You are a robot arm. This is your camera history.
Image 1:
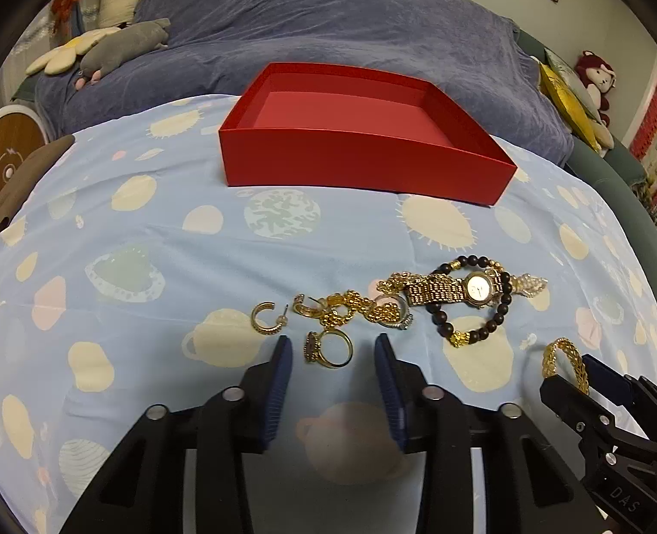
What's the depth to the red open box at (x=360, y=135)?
0.162 m

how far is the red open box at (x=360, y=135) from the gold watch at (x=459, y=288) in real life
0.119 m

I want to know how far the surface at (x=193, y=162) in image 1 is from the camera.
0.203 m

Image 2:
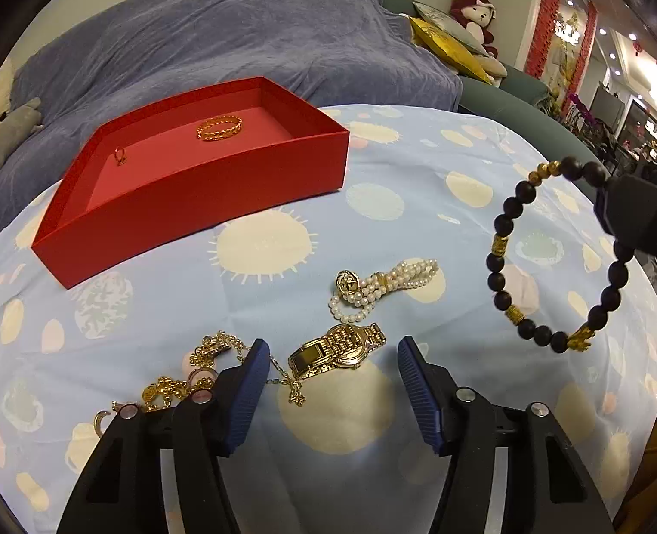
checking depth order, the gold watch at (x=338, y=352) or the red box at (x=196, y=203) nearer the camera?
The gold watch

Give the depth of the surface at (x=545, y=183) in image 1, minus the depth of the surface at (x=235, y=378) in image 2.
0.209 m

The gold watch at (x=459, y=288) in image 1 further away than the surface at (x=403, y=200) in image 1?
No

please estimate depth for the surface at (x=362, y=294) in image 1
0.147 m

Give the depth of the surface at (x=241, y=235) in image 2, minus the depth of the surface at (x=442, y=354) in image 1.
0.038 m

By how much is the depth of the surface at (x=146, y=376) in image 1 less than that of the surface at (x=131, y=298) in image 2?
0.028 m

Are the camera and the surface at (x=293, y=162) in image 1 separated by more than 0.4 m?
No

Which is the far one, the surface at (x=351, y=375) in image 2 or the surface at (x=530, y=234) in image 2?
The surface at (x=530, y=234) in image 2

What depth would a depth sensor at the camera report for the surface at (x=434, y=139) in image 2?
0.307 m

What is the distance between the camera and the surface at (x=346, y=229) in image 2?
0.180 m

